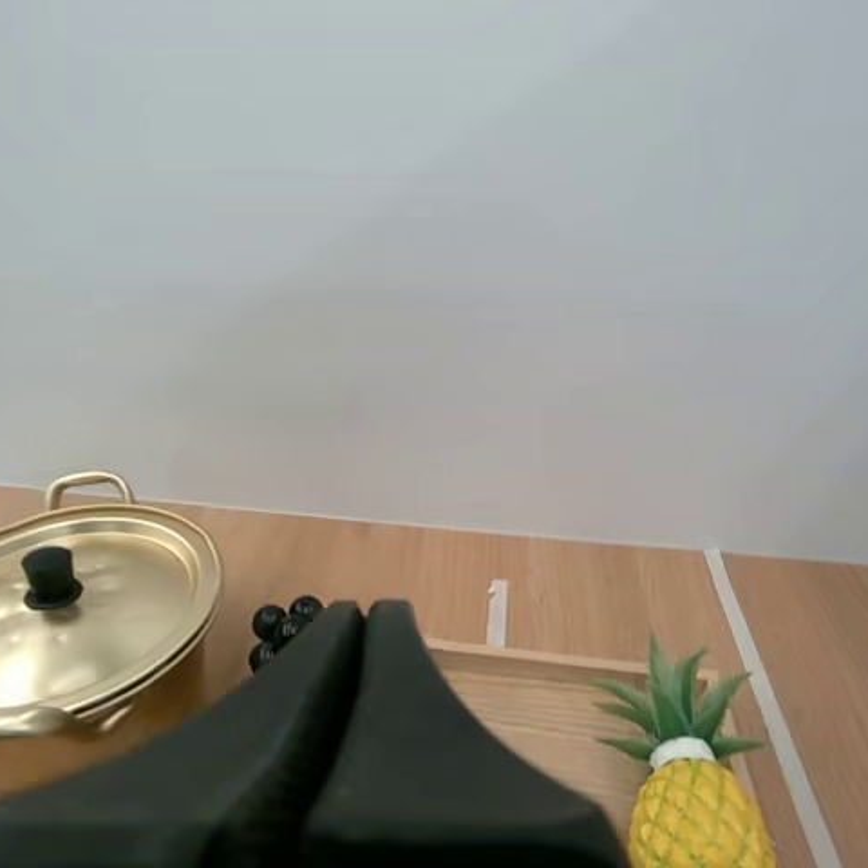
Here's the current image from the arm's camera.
<question>Distance of the black knob at [55, 586] from the lens?
[A] 0.358 m
[B] 0.174 m
[C] 0.734 m</question>
<answer>[A] 0.358 m</answer>
<question>Along its longest axis, how long is the black knob at [55, 586]?
[A] 0.015 m
[B] 0.032 m</question>
<answer>[B] 0.032 m</answer>
<question>Camera-wise, the gold pot or the wooden tray, which is closer?
[A] the gold pot
[B] the wooden tray</question>
<answer>[A] the gold pot</answer>
